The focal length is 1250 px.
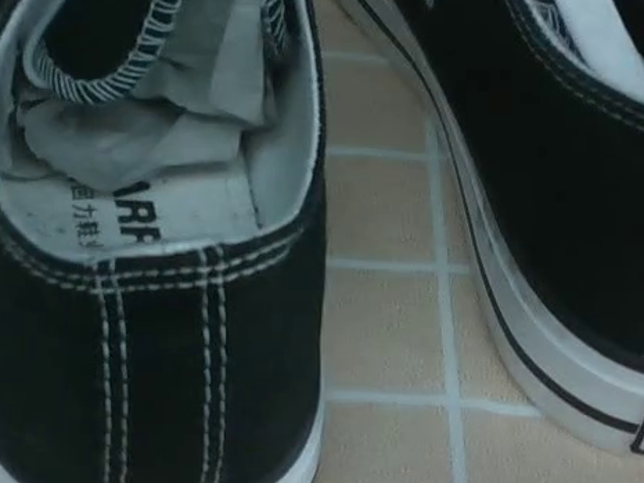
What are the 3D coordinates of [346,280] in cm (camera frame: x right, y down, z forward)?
(0.6, 0.9, 29.0)

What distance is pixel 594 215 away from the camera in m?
0.24

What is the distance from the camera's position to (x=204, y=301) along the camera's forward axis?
0.18 m

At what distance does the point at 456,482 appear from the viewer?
0.25 metres

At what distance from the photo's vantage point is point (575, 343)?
252mm

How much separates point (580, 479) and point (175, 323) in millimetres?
112

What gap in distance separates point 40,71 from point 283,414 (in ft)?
0.29

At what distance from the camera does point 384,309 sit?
11.20 inches

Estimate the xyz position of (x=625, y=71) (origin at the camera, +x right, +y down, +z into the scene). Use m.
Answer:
(0.064, -0.036, 0.268)

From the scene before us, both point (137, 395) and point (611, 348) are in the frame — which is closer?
point (137, 395)

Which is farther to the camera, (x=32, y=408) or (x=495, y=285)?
(x=495, y=285)

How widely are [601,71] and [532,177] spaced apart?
3.3 centimetres

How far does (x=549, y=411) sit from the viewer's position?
267 mm

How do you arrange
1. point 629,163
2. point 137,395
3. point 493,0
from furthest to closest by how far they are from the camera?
point 493,0 → point 629,163 → point 137,395

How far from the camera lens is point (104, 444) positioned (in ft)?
0.64

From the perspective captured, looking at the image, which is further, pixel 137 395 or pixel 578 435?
pixel 578 435

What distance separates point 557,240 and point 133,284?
0.10m

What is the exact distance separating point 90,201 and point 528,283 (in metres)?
0.09

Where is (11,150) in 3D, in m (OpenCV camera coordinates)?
(-0.064, -0.019, 0.254)

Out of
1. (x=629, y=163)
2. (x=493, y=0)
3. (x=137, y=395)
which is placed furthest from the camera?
(x=493, y=0)

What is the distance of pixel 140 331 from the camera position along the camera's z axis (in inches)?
7.12

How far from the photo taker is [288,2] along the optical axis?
0.802ft

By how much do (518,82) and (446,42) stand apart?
0.136 feet
